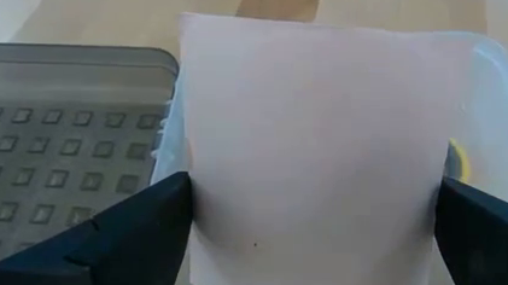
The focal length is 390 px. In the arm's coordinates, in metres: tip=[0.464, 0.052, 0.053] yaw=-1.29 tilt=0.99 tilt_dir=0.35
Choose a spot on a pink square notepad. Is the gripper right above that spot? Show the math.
Pink square notepad: pixel (309, 167)
Spot straight below the gripper: (313, 195)
Gap right in the image ≈ 0.000 m
Gap up in the image ≈ -0.005 m, after correcting for the viewing angle (in raw pixels, the point is above the landing spot)
Image right, in the arm's axes = (cos(yaw), sin(yaw)) = (cos(-1.29), sin(-1.29)) = (0.277, -0.961)
Image up, in the arm's axes = (-sin(yaw), cos(yaw)) = (0.961, 0.277)
Move = gap right × image right + gap up × image up = 0.000 × (0.277, -0.961) + (-0.005) × (0.961, 0.277) = (-0.005, -0.001) m
Target = tip + move = (0.464, 0.052) + (-0.005, -0.001) = (0.459, 0.051) m
Length of the move = √((-0.005)² + (-0.001)²) = 0.005 m
Lined up (within 0.02 m)? 0.005 < 0.02, so yes
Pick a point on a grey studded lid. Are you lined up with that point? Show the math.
Grey studded lid: pixel (31, 147)
Spot straight below the gripper: (313, 195)
Gap right in the image ≈ -0.140 m
Gap up in the image ≈ 0.057 m
Image right, in the arm's axes = (cos(yaw), sin(yaw)) = (cos(-1.29), sin(-1.29)) = (0.277, -0.961)
Image up, in the arm's axes = (-sin(yaw), cos(yaw)) = (0.961, 0.277)
Move = gap right × image right + gap up × image up = -0.140 × (0.277, -0.961) + 0.057 × (0.961, 0.277) = (0.016, 0.150) m
Target = tip + move = (0.464, 0.052) + (0.016, 0.150) = (0.480, 0.202) m
Length of the move = √(0.016² + 0.150²) = 0.151 m
Lined up (within 0.02 m)? 0.151 ≥ 0.02, so no
